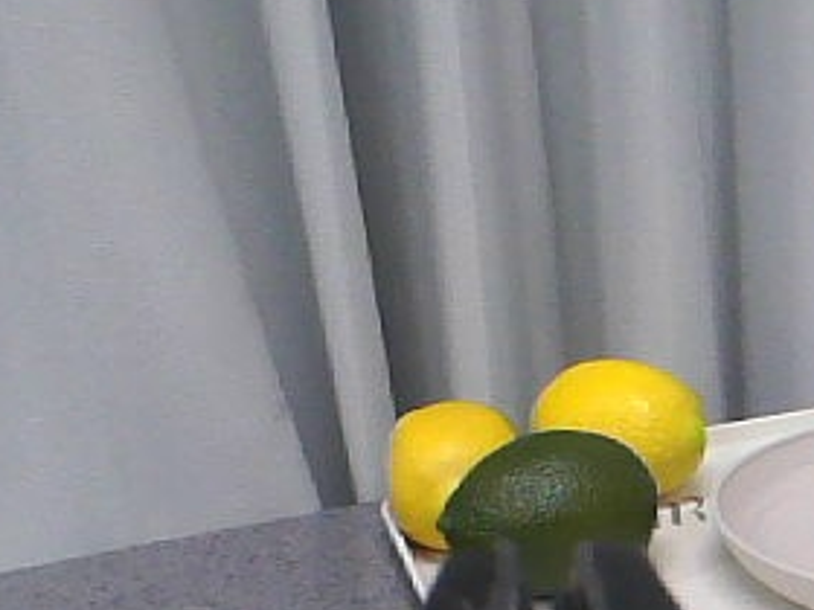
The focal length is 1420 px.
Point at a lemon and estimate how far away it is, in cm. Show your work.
Pixel: (620, 399)
Edge pixels: (556, 376), (703, 453)
Size in pixels = sqrt((703 - 556)^2 + (453 - 376)^2) = 166 px
Actual size: about 7.6 cm
Depth = focal length * actual size / size in pixels = 1420 * 7.6 / 166 = 65.0 cm
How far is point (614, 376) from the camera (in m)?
0.649
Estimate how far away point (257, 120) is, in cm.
67.5
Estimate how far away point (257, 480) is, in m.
0.690
